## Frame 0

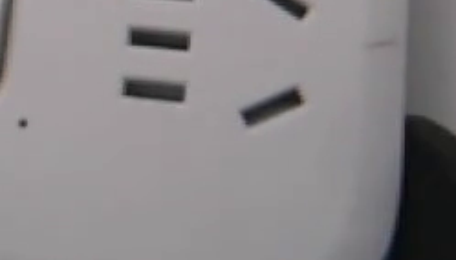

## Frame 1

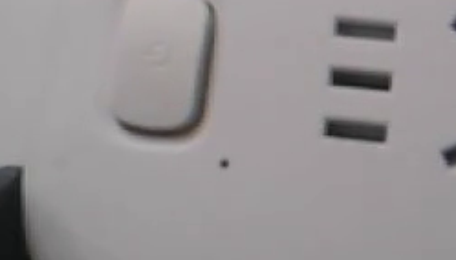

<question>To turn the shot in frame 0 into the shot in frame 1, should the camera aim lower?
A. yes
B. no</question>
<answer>B. no</answer>
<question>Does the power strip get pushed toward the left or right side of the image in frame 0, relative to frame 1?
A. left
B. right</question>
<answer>A. left</answer>
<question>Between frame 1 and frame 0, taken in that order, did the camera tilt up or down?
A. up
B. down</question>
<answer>B. down</answer>
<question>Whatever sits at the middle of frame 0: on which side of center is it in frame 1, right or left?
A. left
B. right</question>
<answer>B. right</answer>
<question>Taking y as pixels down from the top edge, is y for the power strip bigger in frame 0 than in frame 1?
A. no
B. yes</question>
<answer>A. no</answer>
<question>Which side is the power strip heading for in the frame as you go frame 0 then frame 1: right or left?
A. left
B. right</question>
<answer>B. right</answer>
